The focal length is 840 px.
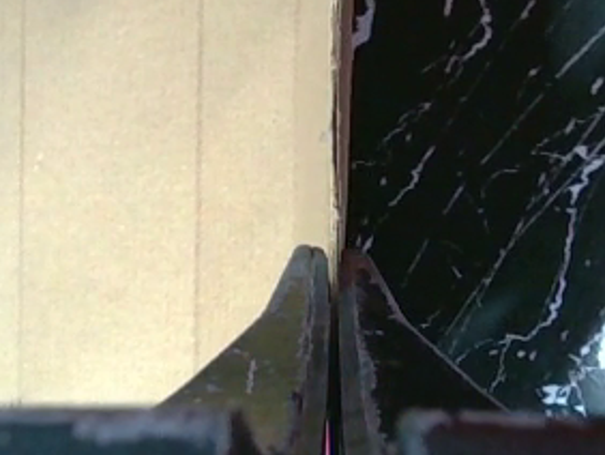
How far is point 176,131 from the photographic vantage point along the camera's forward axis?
1.001 ft

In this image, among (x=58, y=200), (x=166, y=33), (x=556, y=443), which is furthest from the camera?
(x=58, y=200)

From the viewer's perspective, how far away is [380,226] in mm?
278

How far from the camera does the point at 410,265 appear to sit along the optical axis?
27.5cm

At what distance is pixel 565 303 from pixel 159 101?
0.519ft

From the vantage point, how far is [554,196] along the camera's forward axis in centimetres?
24.6

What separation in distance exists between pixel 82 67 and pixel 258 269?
10.8 centimetres

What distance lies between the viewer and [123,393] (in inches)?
13.14

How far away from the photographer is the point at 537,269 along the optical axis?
253 millimetres

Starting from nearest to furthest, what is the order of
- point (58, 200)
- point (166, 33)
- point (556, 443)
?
point (556, 443) → point (166, 33) → point (58, 200)

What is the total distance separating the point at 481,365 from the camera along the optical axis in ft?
0.882

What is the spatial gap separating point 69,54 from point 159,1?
0.049 metres

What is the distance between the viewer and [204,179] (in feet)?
0.988

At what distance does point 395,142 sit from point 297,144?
33 millimetres

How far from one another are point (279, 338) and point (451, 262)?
0.567 feet

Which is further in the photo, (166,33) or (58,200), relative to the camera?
(58,200)

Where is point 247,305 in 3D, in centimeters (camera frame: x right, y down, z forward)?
(-1.9, 2.7, 29.6)

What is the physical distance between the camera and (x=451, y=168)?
0.856ft

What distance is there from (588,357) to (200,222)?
0.139m

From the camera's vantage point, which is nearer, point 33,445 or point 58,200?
point 33,445

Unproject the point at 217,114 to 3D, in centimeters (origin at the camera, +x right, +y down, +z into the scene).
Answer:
(-2.9, -4.0, 29.5)

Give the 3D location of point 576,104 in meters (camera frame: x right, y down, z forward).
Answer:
(0.079, -0.036, 0.237)
